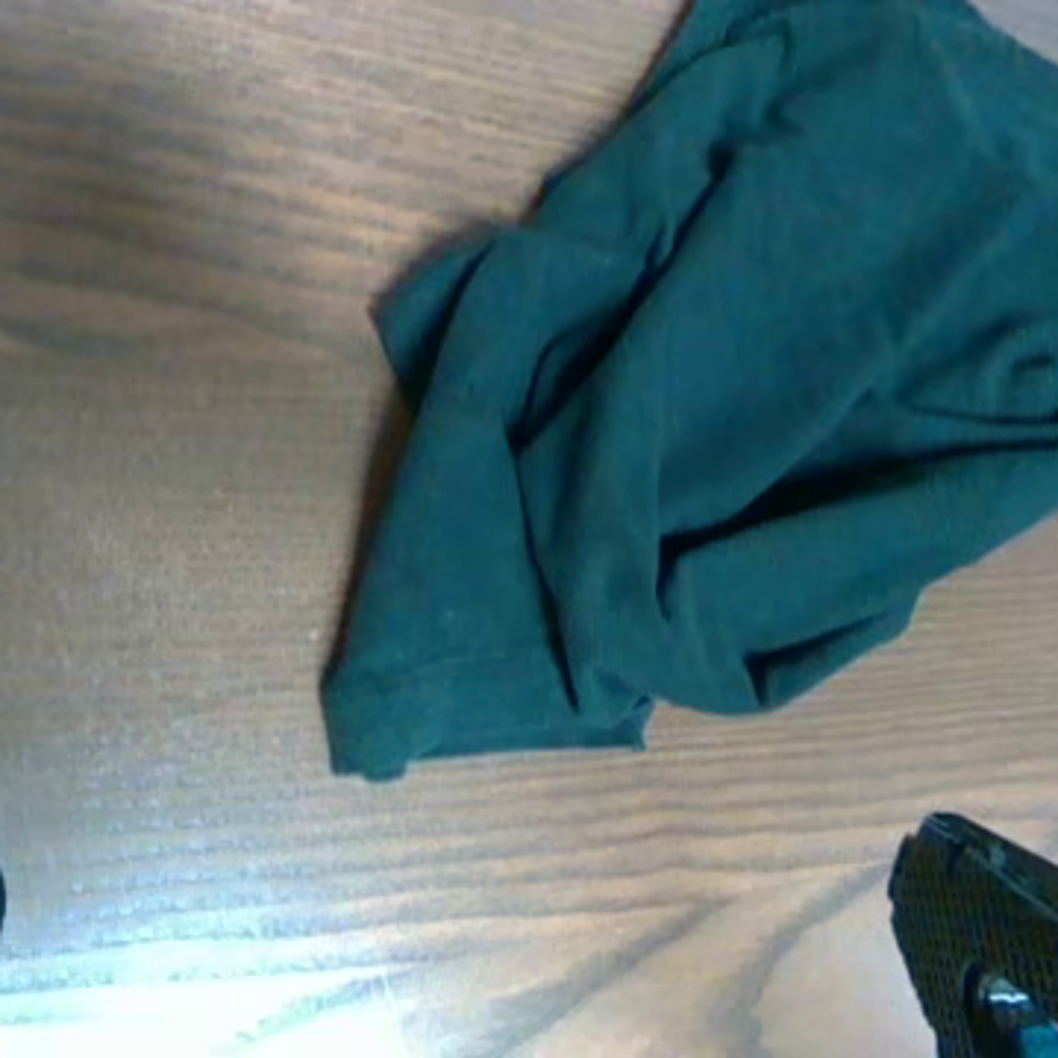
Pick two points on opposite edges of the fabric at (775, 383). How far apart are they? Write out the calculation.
Real size ≈ 22.4 cm
Edge pixels: (635, 102), (898, 631)
Size in the image = sqrt((898 - 635)^2 + (631 - 102)^2) = 591 px
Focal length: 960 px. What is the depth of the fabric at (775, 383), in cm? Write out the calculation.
Depth = focal length * real size / size in the image = 960 * 22.4 / 591 = 36.4 cm
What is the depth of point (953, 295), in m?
0.40
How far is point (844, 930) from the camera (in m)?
0.34
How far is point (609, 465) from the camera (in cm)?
31.7
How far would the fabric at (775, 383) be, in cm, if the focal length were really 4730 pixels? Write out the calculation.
Depth = focal length * real size / size in the image = 4730 * 22.4 / 591 = 179.3 cm
